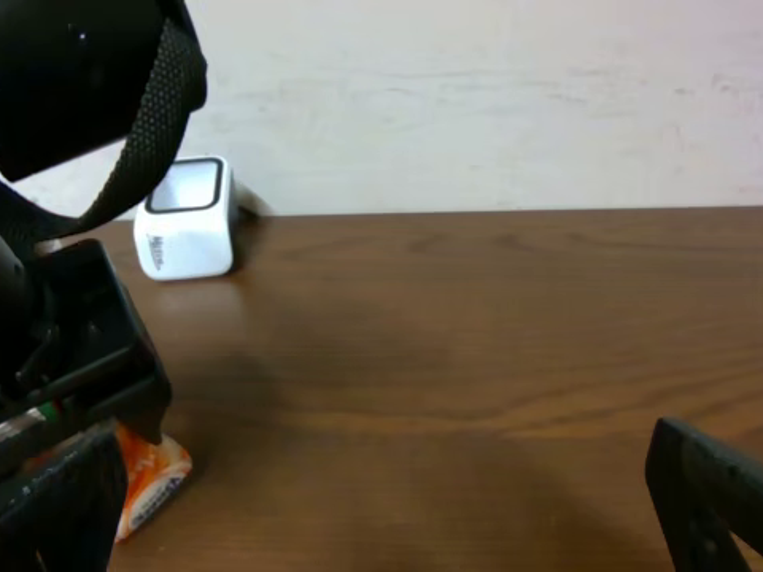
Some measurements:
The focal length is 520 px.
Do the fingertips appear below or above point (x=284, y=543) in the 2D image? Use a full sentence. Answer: In the 2D image, the fingertips are above point (x=284, y=543).
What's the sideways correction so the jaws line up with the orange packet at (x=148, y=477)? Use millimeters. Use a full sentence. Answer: Centering the tool tip on the orange packet at (x=148, y=477) calls for a sideways translation of 112 millimeters left.
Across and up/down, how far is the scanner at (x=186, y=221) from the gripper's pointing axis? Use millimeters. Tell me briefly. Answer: Go 175 millimeters left and 70 millimeters down.
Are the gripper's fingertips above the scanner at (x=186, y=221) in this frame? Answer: No.
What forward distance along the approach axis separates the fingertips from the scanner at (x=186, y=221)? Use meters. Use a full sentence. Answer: In the gripper's forward direction, the gap from the tips to the scanner at (x=186, y=221) measures 0.372 meters.
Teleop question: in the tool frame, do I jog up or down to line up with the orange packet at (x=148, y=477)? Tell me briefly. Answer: You'd move down.
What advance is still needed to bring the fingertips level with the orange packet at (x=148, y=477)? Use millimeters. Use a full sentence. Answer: Moving straight along its axis, the tool tip reaches the level of the orange packet at (x=148, y=477) after 115 millimeters.
